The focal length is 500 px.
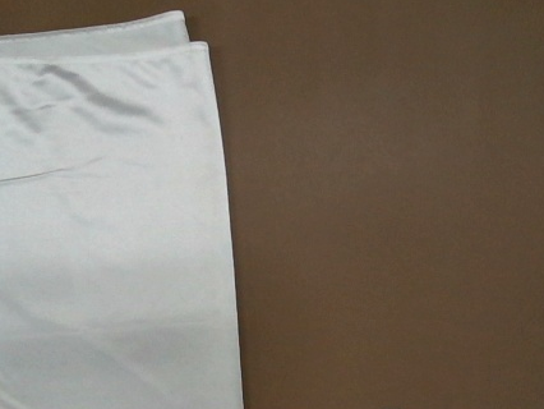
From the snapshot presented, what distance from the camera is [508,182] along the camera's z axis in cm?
62.6

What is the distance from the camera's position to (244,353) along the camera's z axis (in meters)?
0.620

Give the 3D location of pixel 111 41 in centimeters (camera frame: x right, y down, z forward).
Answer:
(-19.3, -19.5, 60.5)

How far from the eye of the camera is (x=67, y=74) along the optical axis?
605mm

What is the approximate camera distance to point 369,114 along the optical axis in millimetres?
619

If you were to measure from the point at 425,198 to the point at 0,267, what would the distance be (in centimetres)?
53.9

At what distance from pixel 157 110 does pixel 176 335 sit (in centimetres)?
28.0

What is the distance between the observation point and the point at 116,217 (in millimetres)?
611

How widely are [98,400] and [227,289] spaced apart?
22.1cm

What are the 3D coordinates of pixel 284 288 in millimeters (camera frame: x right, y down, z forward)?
(15, 106, 620)

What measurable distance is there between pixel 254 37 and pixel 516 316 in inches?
19.04

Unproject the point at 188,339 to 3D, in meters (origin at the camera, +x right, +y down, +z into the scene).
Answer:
(-0.106, 0.171, 0.617)

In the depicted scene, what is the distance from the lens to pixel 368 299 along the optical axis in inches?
24.55

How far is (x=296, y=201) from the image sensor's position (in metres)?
0.619

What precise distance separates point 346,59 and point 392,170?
0.147m

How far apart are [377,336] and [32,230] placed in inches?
17.86

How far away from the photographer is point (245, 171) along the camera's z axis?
0.616m

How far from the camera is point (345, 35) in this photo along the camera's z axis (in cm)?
61.7
